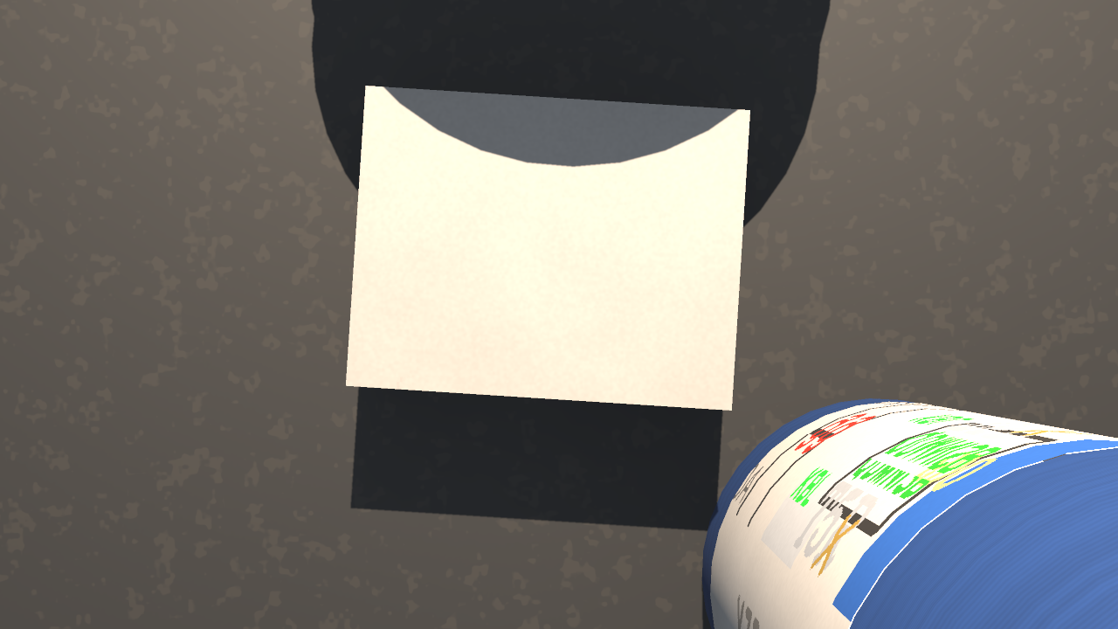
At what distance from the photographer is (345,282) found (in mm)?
256

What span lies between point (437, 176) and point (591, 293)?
0.098ft

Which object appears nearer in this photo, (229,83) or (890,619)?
(890,619)

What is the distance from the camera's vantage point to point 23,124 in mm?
256

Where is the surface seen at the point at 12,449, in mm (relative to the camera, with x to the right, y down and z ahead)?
(-95, 23, 255)

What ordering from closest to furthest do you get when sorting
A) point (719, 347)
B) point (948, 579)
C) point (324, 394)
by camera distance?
point (948, 579), point (719, 347), point (324, 394)

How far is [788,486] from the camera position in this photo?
207 millimetres

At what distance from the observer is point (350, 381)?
22.7cm

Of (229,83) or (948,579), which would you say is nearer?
(948,579)

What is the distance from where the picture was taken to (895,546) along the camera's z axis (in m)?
0.143

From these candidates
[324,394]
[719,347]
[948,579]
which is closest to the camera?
[948,579]

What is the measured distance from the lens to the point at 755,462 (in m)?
0.244

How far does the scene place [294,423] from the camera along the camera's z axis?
0.255m

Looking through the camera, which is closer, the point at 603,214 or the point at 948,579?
the point at 948,579

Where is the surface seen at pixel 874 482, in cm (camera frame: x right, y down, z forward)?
(3.7, 2.0, 17.0)

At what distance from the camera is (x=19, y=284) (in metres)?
0.256

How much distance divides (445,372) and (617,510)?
0.047m

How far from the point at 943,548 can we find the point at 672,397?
98 mm

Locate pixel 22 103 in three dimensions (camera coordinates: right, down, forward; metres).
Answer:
(-0.094, -0.037, 0.256)

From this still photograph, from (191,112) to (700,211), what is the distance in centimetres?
9.3

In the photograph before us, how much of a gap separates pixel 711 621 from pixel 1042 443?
0.105 meters

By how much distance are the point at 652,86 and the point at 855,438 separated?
81mm

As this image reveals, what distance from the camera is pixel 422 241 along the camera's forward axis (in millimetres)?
227
